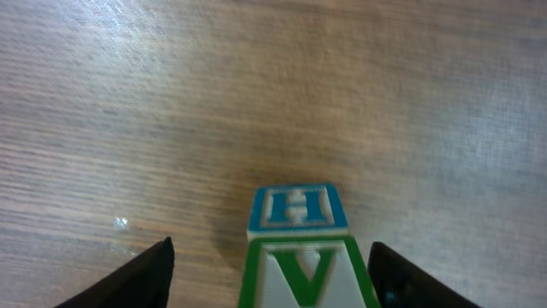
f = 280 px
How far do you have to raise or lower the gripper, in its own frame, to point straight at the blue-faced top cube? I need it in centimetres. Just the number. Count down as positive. -1.8
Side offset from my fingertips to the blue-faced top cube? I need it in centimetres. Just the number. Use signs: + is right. +0.9
